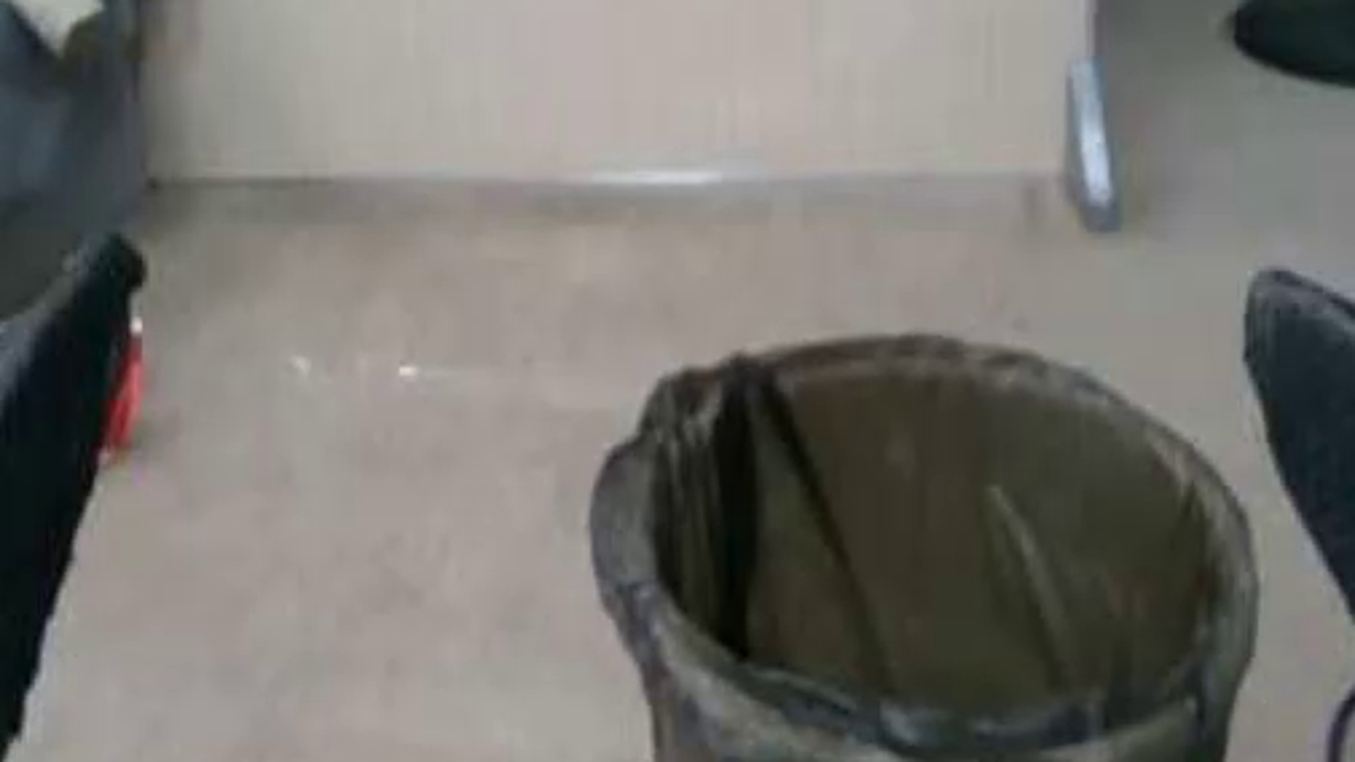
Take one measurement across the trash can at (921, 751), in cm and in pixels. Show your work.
Actual size ≈ 19.5 cm
Opposite edges: (656, 751), (1222, 751)
Size in pixels = 1222 - 656 = 566 px
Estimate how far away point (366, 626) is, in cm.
97.5
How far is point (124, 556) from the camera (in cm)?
107.1
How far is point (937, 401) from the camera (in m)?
0.632
